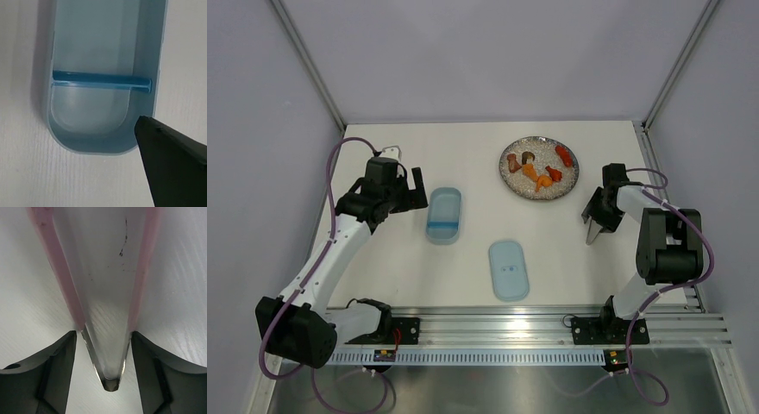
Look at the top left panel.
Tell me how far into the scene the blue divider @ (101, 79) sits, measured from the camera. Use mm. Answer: Around 321 mm.
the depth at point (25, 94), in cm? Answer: Close to 30.7 cm.
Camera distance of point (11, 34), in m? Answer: It's about 0.294 m away.
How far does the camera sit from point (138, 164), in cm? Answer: Close to 35.8 cm.
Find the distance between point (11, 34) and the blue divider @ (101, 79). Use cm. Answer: 9.8 cm or so.
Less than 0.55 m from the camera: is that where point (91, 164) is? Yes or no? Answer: Yes.
